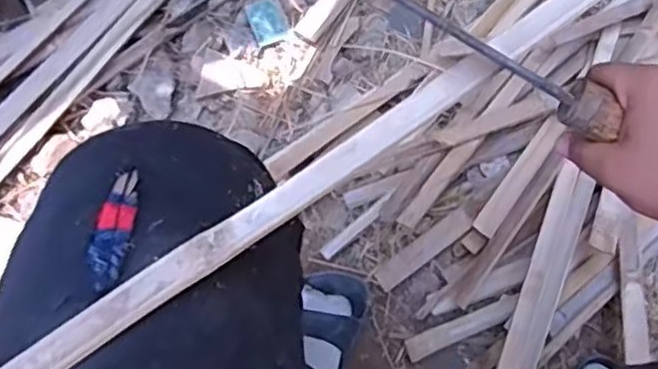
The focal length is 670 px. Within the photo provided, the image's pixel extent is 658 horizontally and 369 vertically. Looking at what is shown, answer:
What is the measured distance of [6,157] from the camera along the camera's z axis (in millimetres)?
887

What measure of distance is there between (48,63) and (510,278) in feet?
2.048

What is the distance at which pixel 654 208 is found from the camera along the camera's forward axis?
0.341 meters

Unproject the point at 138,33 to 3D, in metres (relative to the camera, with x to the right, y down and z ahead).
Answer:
(-0.240, -0.199, 0.911)

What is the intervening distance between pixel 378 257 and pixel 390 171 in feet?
0.342

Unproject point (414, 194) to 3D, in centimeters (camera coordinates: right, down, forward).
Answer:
(10.0, 1.0, 76.3)

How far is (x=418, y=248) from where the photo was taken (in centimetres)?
80.6

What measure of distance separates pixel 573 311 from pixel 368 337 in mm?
236

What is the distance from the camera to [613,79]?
14.50 inches

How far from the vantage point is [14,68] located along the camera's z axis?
2.941 ft

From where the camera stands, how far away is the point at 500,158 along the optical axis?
2.701 feet

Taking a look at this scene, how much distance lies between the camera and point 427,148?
0.772 m

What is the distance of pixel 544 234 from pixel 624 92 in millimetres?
366

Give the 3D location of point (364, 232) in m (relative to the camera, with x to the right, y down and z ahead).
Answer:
(0.048, 0.056, 0.832)

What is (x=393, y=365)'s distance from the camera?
795mm

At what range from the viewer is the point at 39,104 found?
0.894 meters

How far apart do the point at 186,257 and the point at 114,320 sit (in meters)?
0.048

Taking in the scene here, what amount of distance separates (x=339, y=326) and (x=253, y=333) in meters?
0.353

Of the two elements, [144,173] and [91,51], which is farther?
[91,51]
